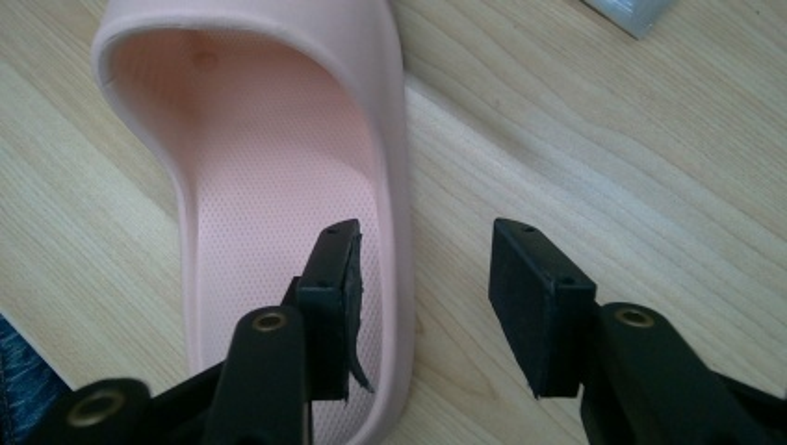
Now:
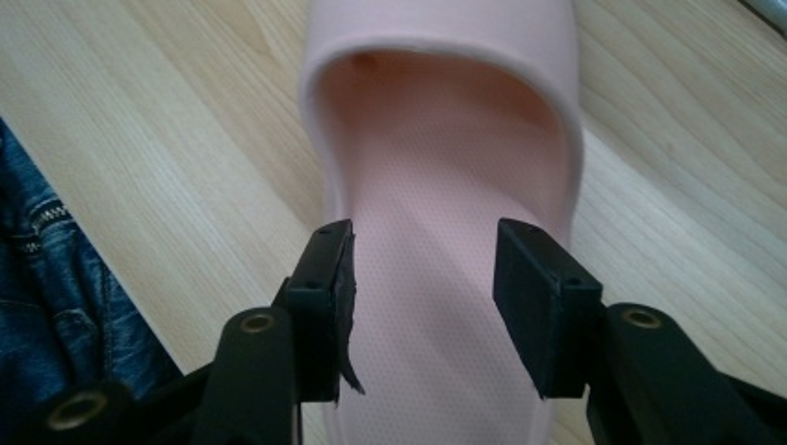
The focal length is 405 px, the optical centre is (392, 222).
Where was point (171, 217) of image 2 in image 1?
[41, 231]
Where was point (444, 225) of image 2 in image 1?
[286, 195]
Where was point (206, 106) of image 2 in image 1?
[68, 120]
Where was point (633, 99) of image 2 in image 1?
[461, 64]
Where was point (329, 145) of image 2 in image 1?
[148, 130]
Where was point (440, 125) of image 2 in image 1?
[279, 106]
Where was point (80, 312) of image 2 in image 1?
out of view
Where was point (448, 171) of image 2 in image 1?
[287, 146]
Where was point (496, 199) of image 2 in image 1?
[332, 165]
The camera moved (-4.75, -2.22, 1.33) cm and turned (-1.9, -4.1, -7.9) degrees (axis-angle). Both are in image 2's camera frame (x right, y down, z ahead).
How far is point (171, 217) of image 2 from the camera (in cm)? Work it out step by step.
Same point in image 1: (41, 231)
Lens distortion: small
Without the rotation = (41, 231) rotated by (1.9, 4.1, 7.9) degrees = (91, 174)
Disparity in x = 91 − 171 = -80 px
Pixels from centre = 91 − 392 = -301 px
Depth = (focal length × move right − pixels from centre × move ahead) / disparity = (405 × (-4.75) − (-301) × 1.33) / (-80) = (-1923.75 − (-400.33)) / (-80) = -1523.42 / (-80) = 19.0 cm
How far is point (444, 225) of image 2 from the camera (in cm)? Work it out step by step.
Same point in image 1: (286, 195)
Lens distortion: small
Without the rotation = (286, 195) rotated by (1.9, 4.1, 7.9) degrees = (322, 170)
Disparity in x = 322 − 444 = -122 px
Pixels from centre = 322 − 392 = -70 px
Depth = (focal length × move right − pixels from centre × move ahead) / disparity = (405 × (-4.75) − (-70) × 1.33) / (-122) = (-1923.75 − (-93.1)) / (-122) = -1830.65 / (-122) = 15.0 cm
